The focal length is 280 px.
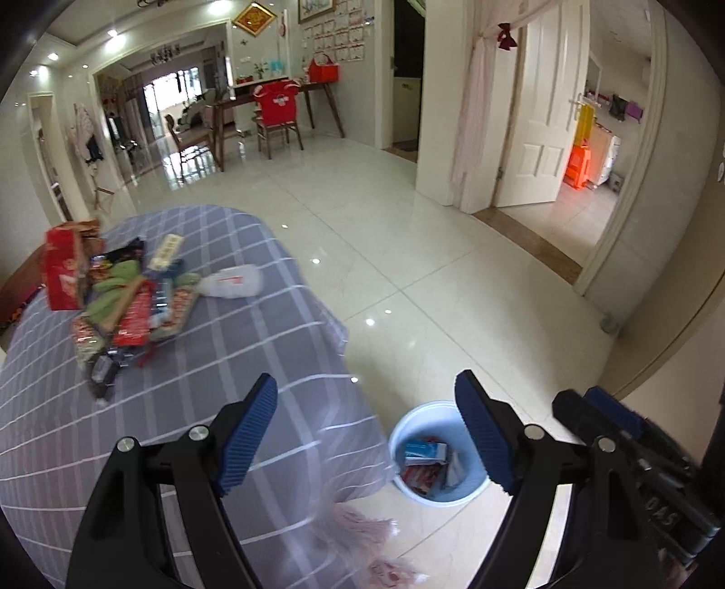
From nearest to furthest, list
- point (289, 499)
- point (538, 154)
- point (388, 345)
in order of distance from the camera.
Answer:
point (289, 499) < point (388, 345) < point (538, 154)

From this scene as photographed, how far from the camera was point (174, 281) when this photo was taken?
205 mm

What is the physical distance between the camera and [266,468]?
5.01 inches

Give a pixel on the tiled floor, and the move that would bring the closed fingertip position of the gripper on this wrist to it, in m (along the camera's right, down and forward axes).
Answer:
(408, 236), offset (0.229, -0.386, 1.311)

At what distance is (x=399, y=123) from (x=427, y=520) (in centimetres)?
302.6

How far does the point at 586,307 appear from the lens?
1.09m

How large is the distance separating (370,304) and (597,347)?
3.534 ft

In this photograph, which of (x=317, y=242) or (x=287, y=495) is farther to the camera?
(x=317, y=242)

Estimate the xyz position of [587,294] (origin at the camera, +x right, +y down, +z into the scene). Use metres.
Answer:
(1.157, -0.041, 1.113)

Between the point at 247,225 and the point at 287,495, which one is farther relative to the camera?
the point at 247,225

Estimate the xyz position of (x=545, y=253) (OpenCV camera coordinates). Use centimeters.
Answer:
(105.5, -28.5, 137.3)

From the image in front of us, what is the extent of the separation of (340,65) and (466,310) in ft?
9.27

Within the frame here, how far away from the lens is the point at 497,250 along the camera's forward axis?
136.9 centimetres

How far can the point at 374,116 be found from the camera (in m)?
2.24

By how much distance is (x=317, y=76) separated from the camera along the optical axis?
7.359 feet

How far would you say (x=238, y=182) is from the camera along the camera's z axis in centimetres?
205.7

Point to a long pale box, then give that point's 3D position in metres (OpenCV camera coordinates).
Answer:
[166,252], at (-0.217, -0.055, 0.243)

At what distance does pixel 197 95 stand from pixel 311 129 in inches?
100.50

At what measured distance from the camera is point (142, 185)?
250.6cm
